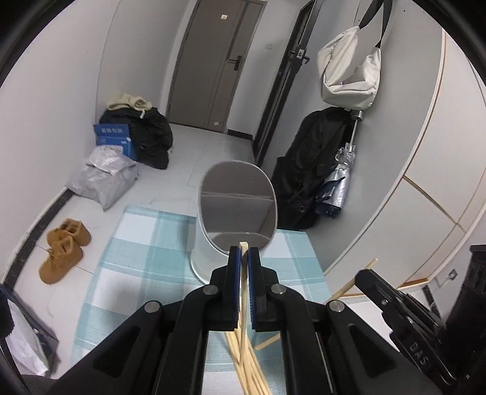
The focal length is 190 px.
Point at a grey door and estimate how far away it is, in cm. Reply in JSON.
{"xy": [219, 61], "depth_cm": 178.6}
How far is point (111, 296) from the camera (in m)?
0.209
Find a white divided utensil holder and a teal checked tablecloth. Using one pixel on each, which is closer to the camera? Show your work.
White divided utensil holder: at (234, 219), depth: about 27.1 cm
Teal checked tablecloth: at (143, 243), depth: about 31.1 cm
Depths: 27.1 < 31.1
Closer to the camera: white divided utensil holder
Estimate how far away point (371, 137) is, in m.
0.414
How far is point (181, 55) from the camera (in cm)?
168.6
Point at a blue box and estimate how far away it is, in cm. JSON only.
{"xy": [112, 137], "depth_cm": 94.7}
